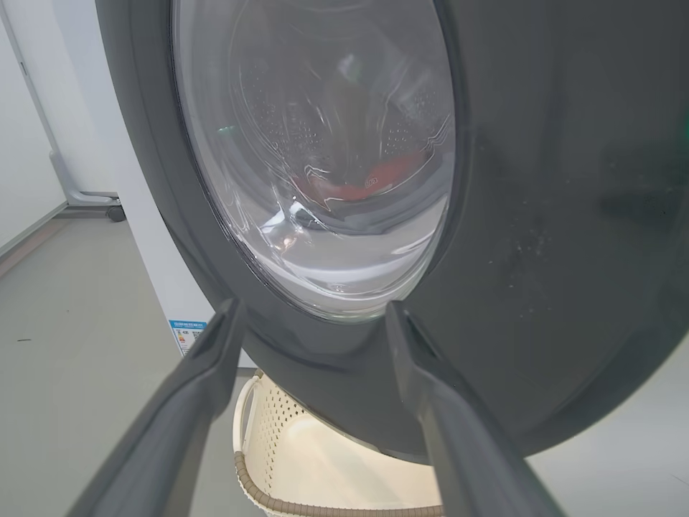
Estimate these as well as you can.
Camera-to-point at [93, 87] range? Answer in mm. Return JSON. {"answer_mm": 374}
Give me the range from the camera to the point at [89, 283]. Answer in mm. Return JSON. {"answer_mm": 863}
Check whether the point at [38, 195] lies at a greater depth than the point at [287, 492]. Return JSON. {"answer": true}
